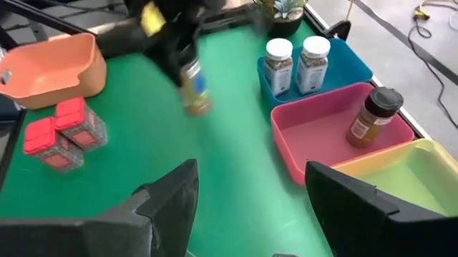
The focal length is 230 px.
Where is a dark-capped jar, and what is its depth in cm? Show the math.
Position in the image: (371, 115)
Edges: (353, 145), (393, 89)
Span in pixels = sqrt((393 - 353)**2 + (145 - 89)**2) = 69 px
True span ~ 11.2 cm
Depth = focal length * true span / span in pixels = 230 * 11.2 / 69 = 37.3 cm
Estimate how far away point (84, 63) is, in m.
0.581
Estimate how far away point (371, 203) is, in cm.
6.6
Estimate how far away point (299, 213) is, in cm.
35.5
